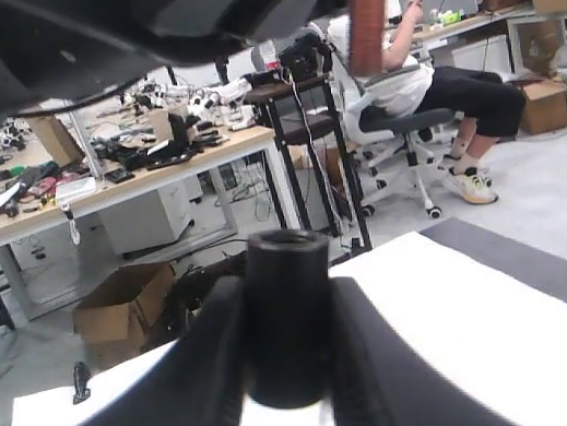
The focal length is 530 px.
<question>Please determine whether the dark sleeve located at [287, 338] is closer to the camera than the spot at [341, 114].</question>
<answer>yes</answer>
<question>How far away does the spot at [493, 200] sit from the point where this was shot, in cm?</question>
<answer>around 245.6 cm</answer>
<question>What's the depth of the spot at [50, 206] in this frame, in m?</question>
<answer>around 1.631 m</answer>
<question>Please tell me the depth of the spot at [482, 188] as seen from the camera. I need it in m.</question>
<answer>around 2.501 m</answer>
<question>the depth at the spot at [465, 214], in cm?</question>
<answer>around 242.2 cm</answer>
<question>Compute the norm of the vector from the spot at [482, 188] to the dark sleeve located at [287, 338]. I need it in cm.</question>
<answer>around 257.0 cm</answer>
